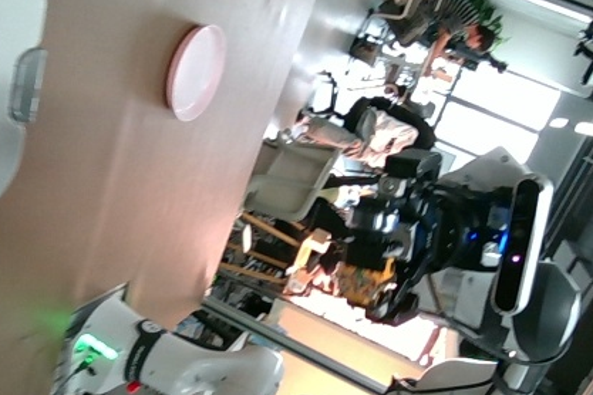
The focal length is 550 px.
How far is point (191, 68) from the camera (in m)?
1.007
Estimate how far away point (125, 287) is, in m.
1.217
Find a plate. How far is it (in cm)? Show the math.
Location: (196, 64)
Opposite edges: (180, 118), (211, 25)
Size in the image = √((211 − 180)² + (118 − 25)²) = 98 px
True size ≈ 17.9 cm
Depth = focal length × true size / size in the image = 550 × 17.9 / 98 = 100.5 cm
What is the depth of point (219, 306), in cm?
184.3
